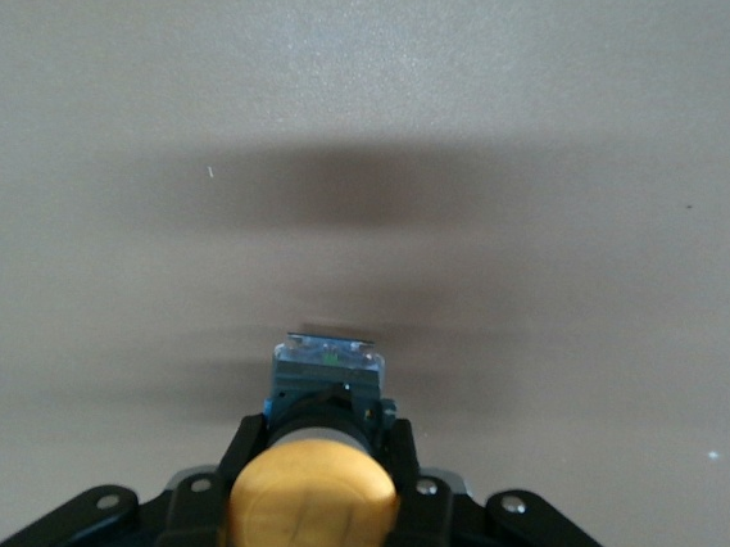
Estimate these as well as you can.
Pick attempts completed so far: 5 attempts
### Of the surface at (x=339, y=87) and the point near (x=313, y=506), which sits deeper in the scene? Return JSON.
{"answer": "surface at (x=339, y=87)"}

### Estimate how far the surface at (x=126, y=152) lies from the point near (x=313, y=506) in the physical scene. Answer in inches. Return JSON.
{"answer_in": 5.4}

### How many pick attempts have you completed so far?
I have completed 5 pick attempts so far.

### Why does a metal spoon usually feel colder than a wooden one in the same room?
Metal conducts heat away from your hand faster than wood does.

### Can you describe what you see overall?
I see a plain grey surface with soft, dark shadows across it and a few tiny specks. At the bottom are black mechanical parts with metal fasteners, a rounded golden-yellow piece, and a bluish, partly see-through part in front of it.

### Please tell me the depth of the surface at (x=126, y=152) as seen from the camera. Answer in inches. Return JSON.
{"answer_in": 6.9}

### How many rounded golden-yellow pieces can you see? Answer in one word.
One

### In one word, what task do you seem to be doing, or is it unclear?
Unclear

